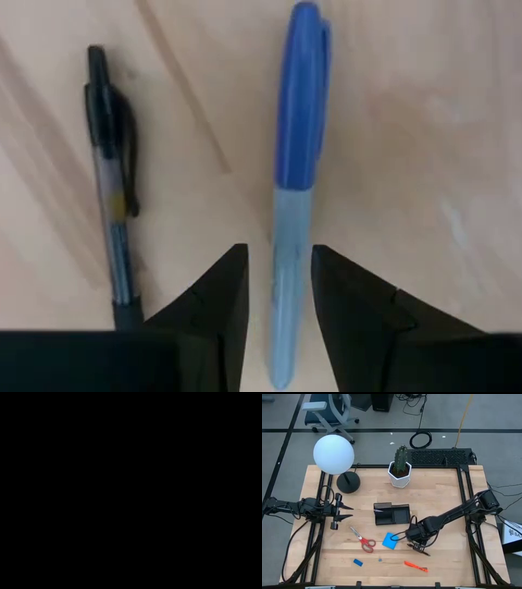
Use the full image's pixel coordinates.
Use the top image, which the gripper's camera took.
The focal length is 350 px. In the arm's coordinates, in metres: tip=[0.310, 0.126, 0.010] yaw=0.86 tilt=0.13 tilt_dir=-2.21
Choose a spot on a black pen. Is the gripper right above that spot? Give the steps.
Black pen: at (112, 196)
Spot straight below the gripper: (279, 244)
Offset right in the image ≈ -0.058 m
Offset up in the image ≈ 0.014 m
Image right, in the arm's axes = (cos(yaw), sin(yaw)) = (cos(0.86), sin(0.86)) = (0.652, 0.758)
Image up, in the arm's axes = (-sin(yaw), cos(yaw)) = (-0.758, 0.652)
Move = offset right * image right + offset up * image up = -0.058 * (0.652, 0.758) + 0.014 * (-0.758, 0.652) = (-0.048, -0.035) m
Target = tip + move = (0.310, 0.126) + (-0.048, -0.035) = (0.262, 0.091) m
Length of the move = sqrt((-0.048)^2 + (-0.035)^2) = 0.059 m
Lined up (within 0.02 m)? 0.059 >= 0.02, so no
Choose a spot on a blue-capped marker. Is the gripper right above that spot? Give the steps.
Blue-capped marker: at (295, 163)
Spot straight below the gripper: (279, 244)
Offset right in the image ≈ 0.004 m
Offset up in the image ≈ 0.028 m
Image right, in the arm's axes = (cos(yaw), sin(yaw)) = (cos(0.86), sin(0.86)) = (0.652, 0.758)
Image up, in the arm's axes = (-sin(yaw), cos(yaw)) = (-0.758, 0.652)
Move = offset right * image right + offset up * image up = 0.004 * (0.652, 0.758) + 0.028 * (-0.758, 0.652) = (-0.019, 0.021) m
Target = tip + move = (0.310, 0.126) + (-0.019, 0.021) = (0.291, 0.147) m
Length of the move = sqrt((-0.019)^2 + 0.021^2) = 0.028 m
Lined up (within 0.02 m)? 0.028 >= 0.02, so no
